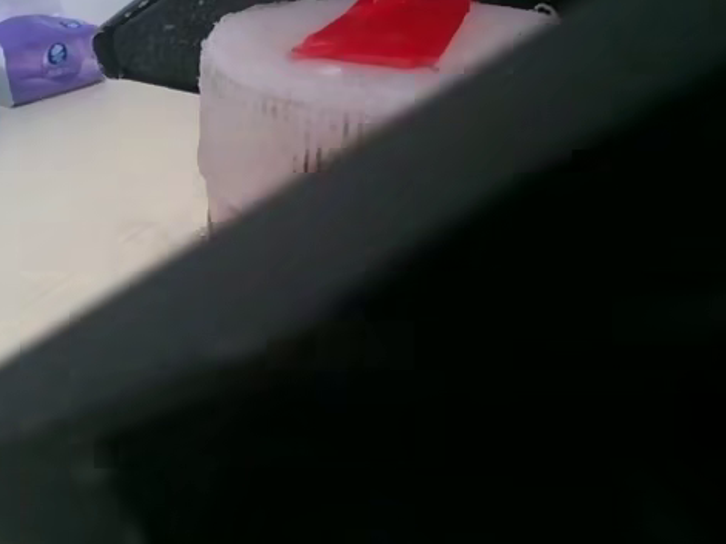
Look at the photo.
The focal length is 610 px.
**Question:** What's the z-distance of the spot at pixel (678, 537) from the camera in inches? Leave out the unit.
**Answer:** 2.0

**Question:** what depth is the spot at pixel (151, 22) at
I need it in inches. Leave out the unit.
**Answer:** 3.0

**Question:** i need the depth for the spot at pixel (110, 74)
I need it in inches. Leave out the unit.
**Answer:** 3.1

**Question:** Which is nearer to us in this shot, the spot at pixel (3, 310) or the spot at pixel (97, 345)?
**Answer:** spot at pixel (97, 345)

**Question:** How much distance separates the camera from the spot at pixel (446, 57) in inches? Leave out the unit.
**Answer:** 2.5

